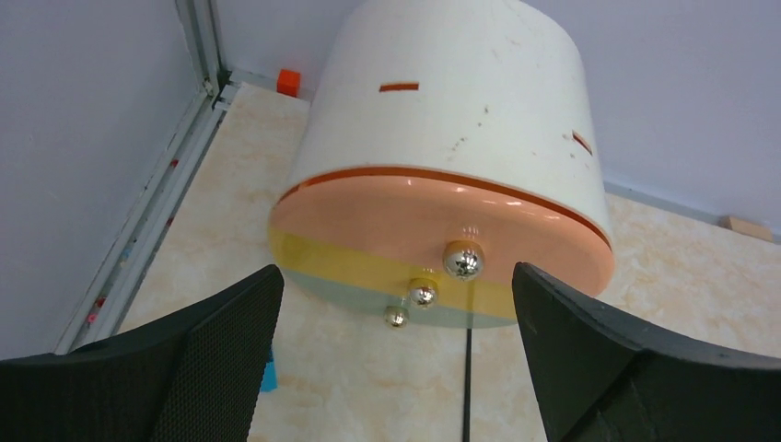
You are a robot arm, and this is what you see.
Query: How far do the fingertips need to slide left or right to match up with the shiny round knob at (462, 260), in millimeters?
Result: 35 to the right
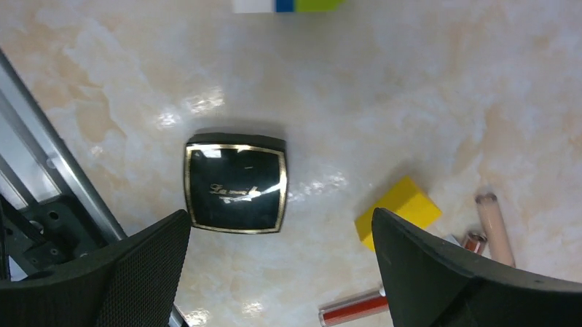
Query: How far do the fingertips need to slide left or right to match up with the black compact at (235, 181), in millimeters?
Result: 28 to the left
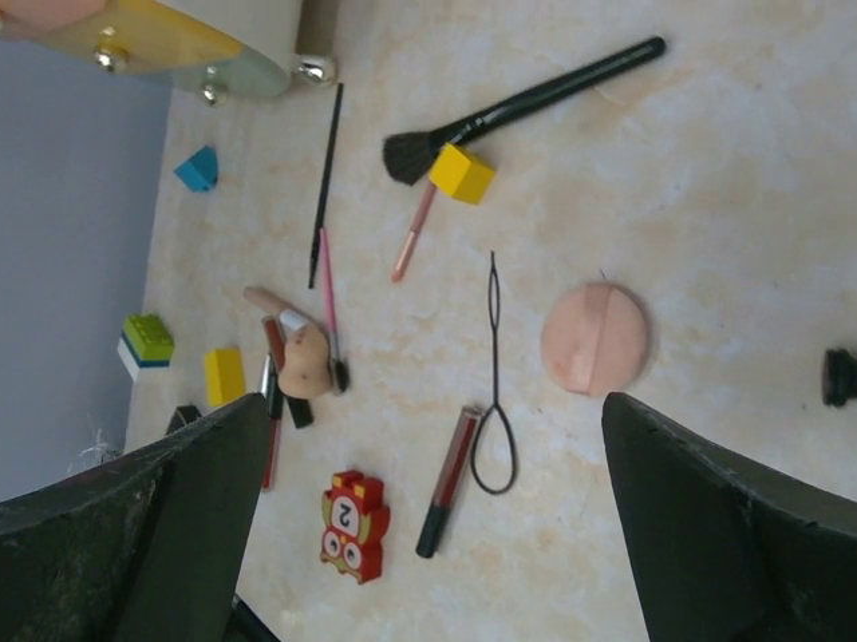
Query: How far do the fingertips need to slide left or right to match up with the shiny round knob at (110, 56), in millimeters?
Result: 236 to the left
